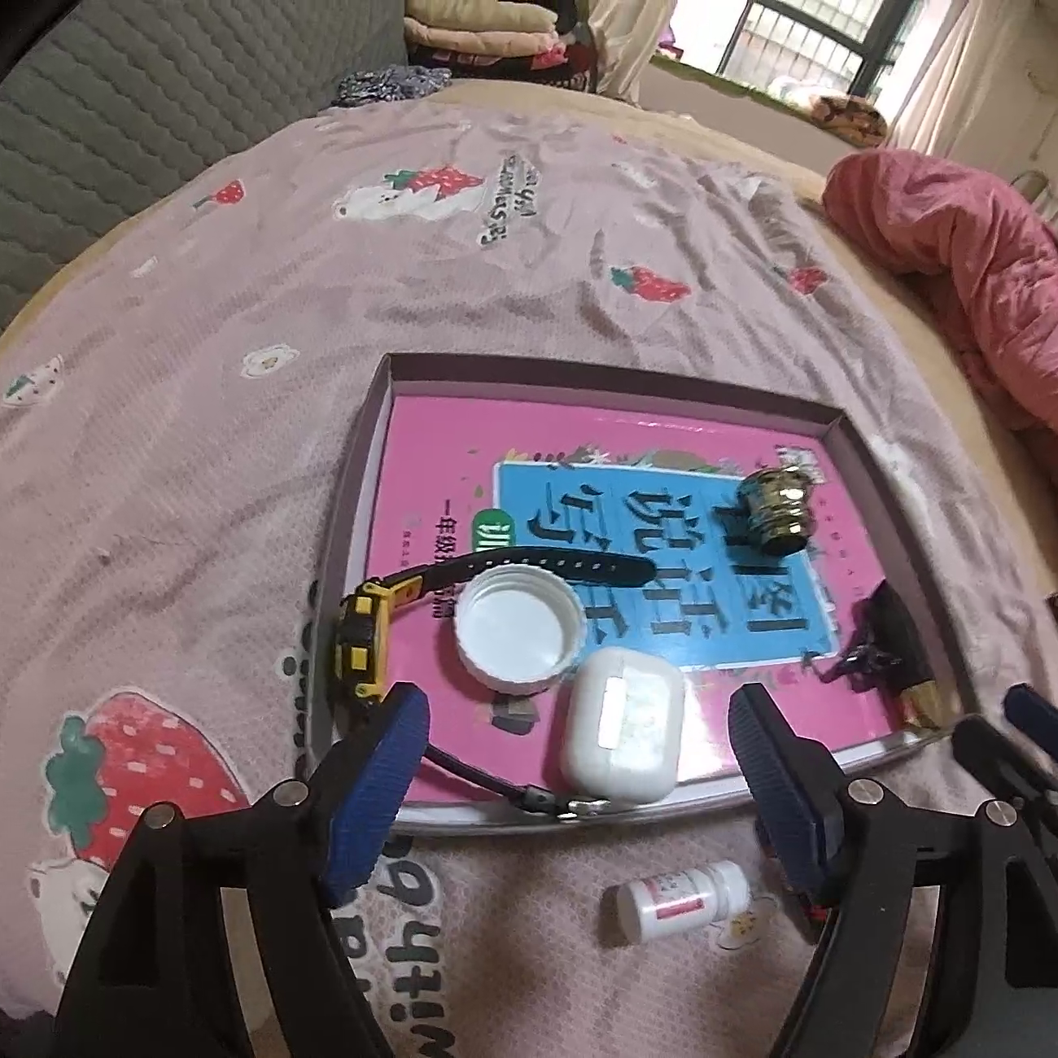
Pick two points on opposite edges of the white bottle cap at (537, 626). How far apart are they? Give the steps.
True size ≈ 5.1 cm
Endpoints: (455, 640), (585, 619)
Size in pixels = √((585 - 455)² + (640 - 619)²) = 132 px
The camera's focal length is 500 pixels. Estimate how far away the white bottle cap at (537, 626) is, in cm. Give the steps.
Depth = focal length · true size / size in pixels = 500 · 5.1 / 132 = 19.3 cm
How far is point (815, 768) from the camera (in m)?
0.080
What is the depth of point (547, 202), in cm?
42.4
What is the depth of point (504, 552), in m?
0.196
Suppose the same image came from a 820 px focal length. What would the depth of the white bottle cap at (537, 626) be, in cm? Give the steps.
Depth = focal length · true size / size in pixels = 820 · 5.1 / 132 = 31.7 cm
